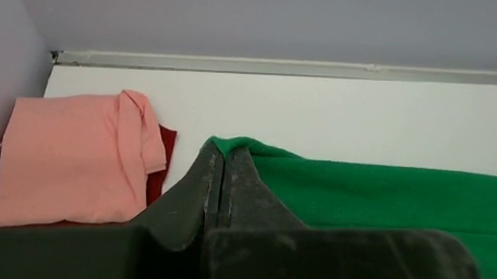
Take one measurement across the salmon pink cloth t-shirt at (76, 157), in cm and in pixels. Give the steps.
Actual size: about 23.1 cm
Opposite edges: (0, 160), (165, 155)
Size in pixels = sqrt((165 - 0)^2 + (160 - 155)^2) = 165 px
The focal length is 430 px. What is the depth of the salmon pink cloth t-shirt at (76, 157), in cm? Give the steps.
Distance = focal length * actual size / size in pixels = 430 * 23.1 / 165 = 60.2 cm
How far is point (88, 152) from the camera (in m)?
0.631
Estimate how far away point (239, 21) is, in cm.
73.4
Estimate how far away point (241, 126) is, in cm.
72.6
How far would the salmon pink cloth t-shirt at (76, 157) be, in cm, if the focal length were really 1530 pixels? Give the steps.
Distance = focal length * actual size / size in pixels = 1530 * 23.1 / 165 = 214.2 cm
